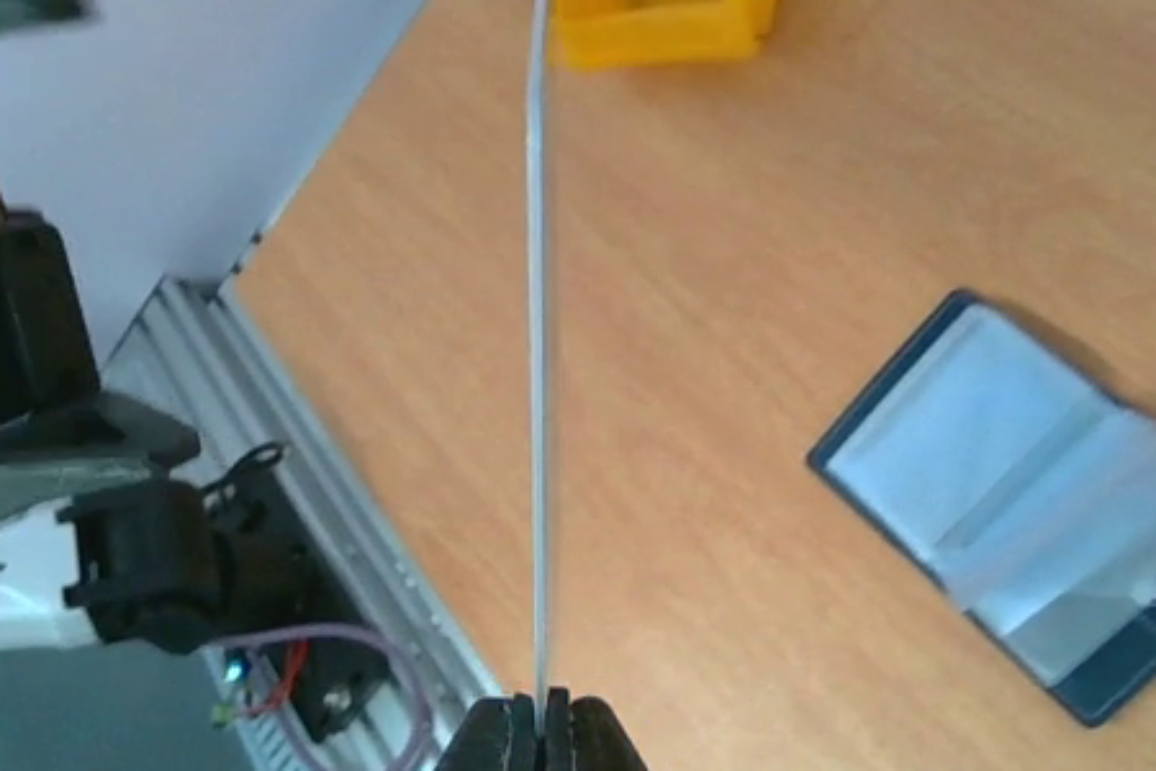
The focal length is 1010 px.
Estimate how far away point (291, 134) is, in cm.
80.7
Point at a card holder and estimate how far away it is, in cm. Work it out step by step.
Position in the image: (1051, 510)
Endpoints: (962, 610), (1140, 414)
Size in the image = sqrt((1140 - 962)**2 + (610 - 414)**2) = 265 px
True size ~ 10.0 cm
Distance from the camera = focal length * true size / size in the image = 1010 * 10.0 / 265 = 38.1 cm
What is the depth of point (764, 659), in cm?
45.9
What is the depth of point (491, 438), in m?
0.58
